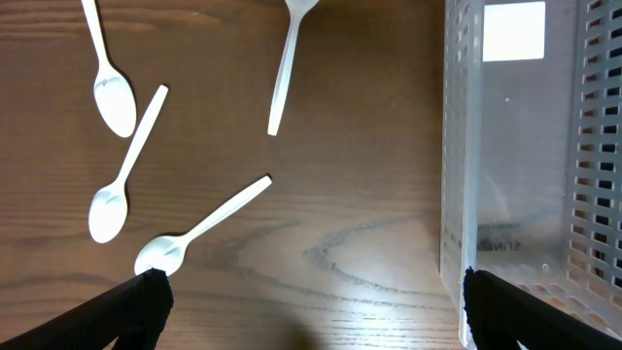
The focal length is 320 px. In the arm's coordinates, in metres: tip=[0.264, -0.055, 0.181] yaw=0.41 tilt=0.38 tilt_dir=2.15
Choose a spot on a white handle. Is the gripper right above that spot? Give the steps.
White handle: pixel (150, 117)
Where the gripper would land: (326, 195)
Error right in the image ≈ -0.166 m
Error up in the image ≈ 0.070 m
Image right, in the arm's axes = (cos(yaw), sin(yaw)) = (cos(0.41), sin(0.41)) = (0.917, 0.399)
Image up, in the arm's axes = (-sin(yaw), cos(yaw)) = (-0.399, 0.917)
Move = error right × image right + error up × image up = -0.166 × (0.917, 0.399) + 0.070 × (-0.399, 0.917) = (-0.180, -0.002) m
Target = tip + move = (0.264, -0.055) + (-0.180, -0.002) = (0.084, -0.057) m
Length of the move = √((-0.180)² + (-0.002)²) = 0.180 m
Lined up (within 0.02 m)? 0.180 ≥ 0.02, so no
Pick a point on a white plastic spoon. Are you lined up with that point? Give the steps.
White plastic spoon: pixel (115, 101)
Where the gripper would land: (326, 195)
Error right in the image ≈ -0.199 m
Error up in the image ≈ 0.084 m
Image right, in the arm's axes = (cos(yaw), sin(yaw)) = (cos(0.41), sin(0.41)) = (0.917, 0.399)
Image up, in the arm's axes = (-sin(yaw), cos(yaw)) = (-0.399, 0.917)
Move = error right × image right + error up × image up = -0.199 × (0.917, 0.399) + 0.084 × (-0.399, 0.917) = (-0.216, -0.002) m
Target = tip + move = (0.264, -0.055) + (-0.216, -0.002) = (0.048, -0.057) m
Length of the move = √((-0.216)² + (-0.002)²) = 0.216 m
Lined up (within 0.02 m)? 0.216 ≥ 0.02, so no
